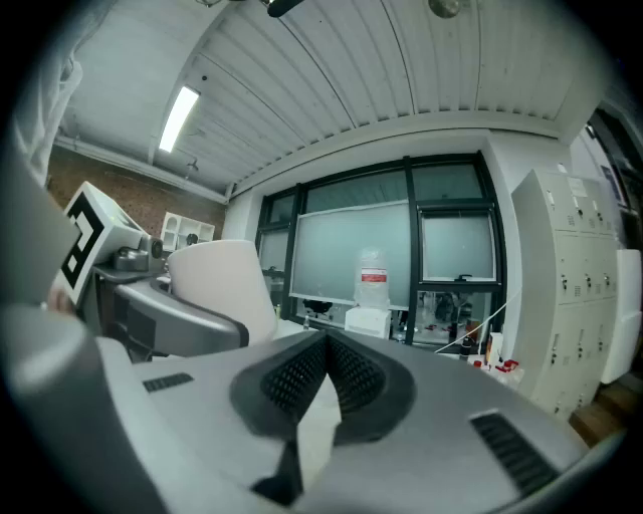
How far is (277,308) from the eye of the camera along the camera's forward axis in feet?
7.044

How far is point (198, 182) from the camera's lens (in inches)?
101.94

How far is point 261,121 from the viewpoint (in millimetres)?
1432

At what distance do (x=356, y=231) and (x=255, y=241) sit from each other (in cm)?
189.9

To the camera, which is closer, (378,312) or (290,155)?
(378,312)

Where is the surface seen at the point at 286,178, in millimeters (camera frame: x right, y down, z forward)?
(-611, -1269, 2260)

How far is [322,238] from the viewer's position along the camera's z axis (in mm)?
2063

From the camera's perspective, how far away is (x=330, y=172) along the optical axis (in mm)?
2046

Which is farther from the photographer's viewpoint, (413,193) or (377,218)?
(377,218)

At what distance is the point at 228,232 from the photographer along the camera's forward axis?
113.72 inches

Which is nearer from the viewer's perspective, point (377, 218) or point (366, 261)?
point (366, 261)

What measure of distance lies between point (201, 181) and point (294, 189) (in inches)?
87.21

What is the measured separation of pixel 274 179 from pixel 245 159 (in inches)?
24.47

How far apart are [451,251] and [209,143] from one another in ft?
11.219

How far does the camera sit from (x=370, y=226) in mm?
1742

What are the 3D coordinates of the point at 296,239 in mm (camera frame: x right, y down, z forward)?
(-423, -261, 2282)

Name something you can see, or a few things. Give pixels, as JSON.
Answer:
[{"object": "cup", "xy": [223, 285]}]

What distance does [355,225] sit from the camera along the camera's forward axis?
1839 millimetres
